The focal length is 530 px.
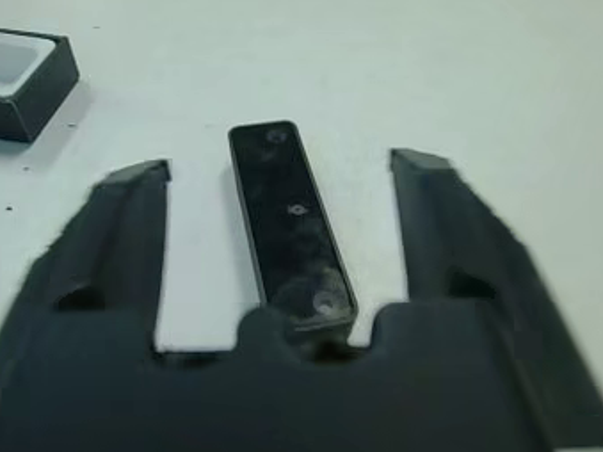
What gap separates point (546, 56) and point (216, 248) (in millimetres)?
199

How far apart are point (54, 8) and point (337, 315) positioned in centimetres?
24.5

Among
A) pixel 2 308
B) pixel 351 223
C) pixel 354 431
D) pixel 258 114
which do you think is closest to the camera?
pixel 354 431

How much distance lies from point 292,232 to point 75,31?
0.596ft

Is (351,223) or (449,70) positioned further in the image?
(449,70)

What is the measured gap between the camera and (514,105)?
24.3cm

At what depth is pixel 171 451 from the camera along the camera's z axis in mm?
51

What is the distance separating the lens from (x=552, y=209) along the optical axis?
8.06 inches

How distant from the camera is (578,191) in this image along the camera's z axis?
0.211 metres

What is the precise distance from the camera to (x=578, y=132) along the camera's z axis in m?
0.233

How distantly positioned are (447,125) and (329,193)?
6.8 cm

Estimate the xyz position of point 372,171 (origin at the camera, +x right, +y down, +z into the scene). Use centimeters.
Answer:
(2.9, -2.2, 21.3)

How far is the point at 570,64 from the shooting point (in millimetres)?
265

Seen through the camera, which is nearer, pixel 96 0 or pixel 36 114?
pixel 36 114

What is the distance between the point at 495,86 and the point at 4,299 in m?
0.225

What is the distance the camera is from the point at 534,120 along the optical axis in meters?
0.237

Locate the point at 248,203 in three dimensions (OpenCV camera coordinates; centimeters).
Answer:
(-1.8, -0.8, 17.9)

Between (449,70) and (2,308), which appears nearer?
(2,308)

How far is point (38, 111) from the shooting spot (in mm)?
213

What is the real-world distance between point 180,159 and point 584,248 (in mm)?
155

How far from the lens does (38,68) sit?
20.9 centimetres

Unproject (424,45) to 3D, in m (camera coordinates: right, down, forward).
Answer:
(0.064, -0.094, 0.271)

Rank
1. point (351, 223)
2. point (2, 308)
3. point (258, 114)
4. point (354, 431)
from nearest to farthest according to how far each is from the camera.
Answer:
point (354, 431)
point (2, 308)
point (351, 223)
point (258, 114)
